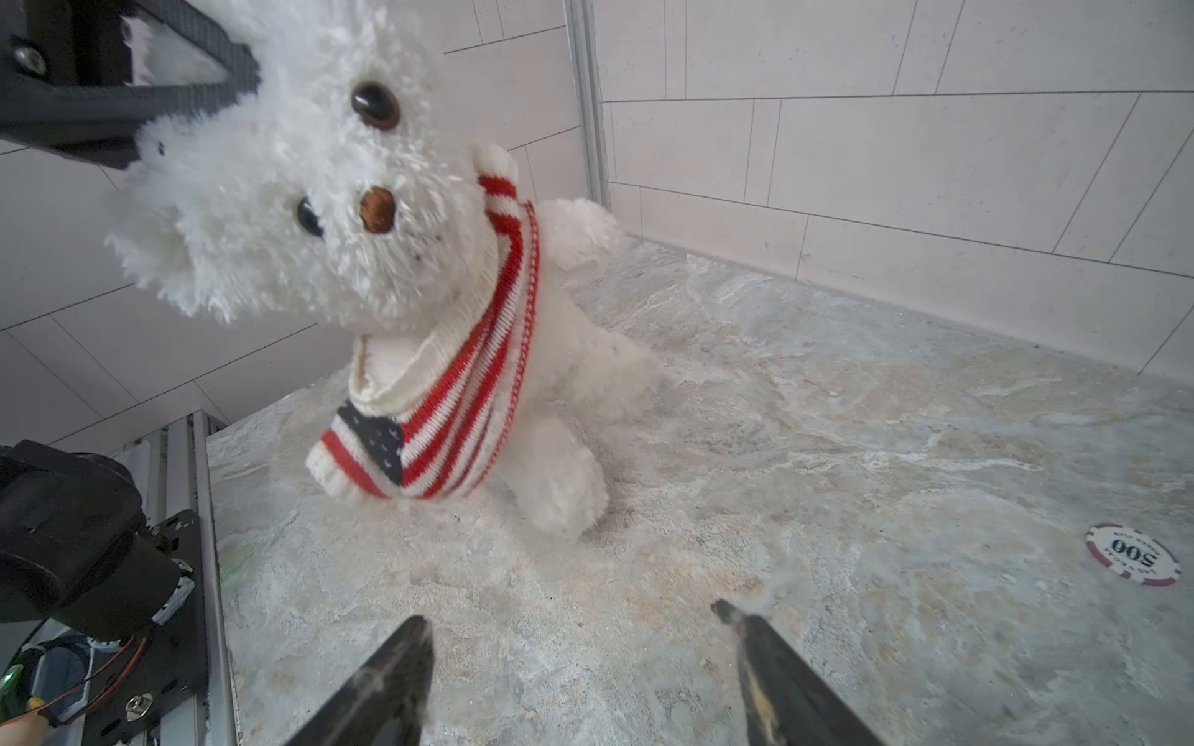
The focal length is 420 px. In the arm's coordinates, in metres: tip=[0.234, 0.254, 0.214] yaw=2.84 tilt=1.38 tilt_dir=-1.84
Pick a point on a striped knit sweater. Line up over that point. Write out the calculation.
Striped knit sweater: at (439, 400)
Where the gripper would land: below the picture
Gap right in the picture ≈ -0.065 m
Gap up in the picture ≈ 0.115 m
Picture right, in the arm's axes = (cos(yaw), sin(yaw)) = (cos(2.84), sin(2.84)) = (-0.955, 0.297)
Picture up, in the arm's axes = (-sin(yaw), cos(yaw)) = (-0.297, -0.955)
Move = gap right · picture right + gap up · picture up = -0.065 · (-0.955, 0.297) + 0.115 · (-0.297, -0.955) = (0.028, -0.129) m
New position = tip + move = (0.234, 0.254) + (0.028, -0.129) = (0.262, 0.125) m
Length of the move = √(0.028² + (-0.129)²) = 0.132 m
Lined up to begin with (within 0.02 m)? 0.132 ≥ 0.02, so no
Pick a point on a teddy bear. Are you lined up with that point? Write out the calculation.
Teddy bear: at (310, 193)
Where the gripper would land: below the picture
Gap right in the picture ≈ -0.084 m
Gap up in the picture ≈ 0.121 m
Picture right, in the arm's axes = (cos(yaw), sin(yaw)) = (cos(2.84), sin(2.84)) = (-0.955, 0.297)
Picture up, in the arm's axes = (-sin(yaw), cos(yaw)) = (-0.297, -0.955)
Move = gap right · picture right + gap up · picture up = -0.084 · (-0.955, 0.297) + 0.121 · (-0.297, -0.955) = (0.044, -0.141) m
New position = tip + move = (0.234, 0.254) + (0.044, -0.141) = (0.278, 0.113) m
Length of the move = √(0.044² + (-0.141)²) = 0.148 m
Lined up (within 0.02 m)? 0.148 ≥ 0.02, so no
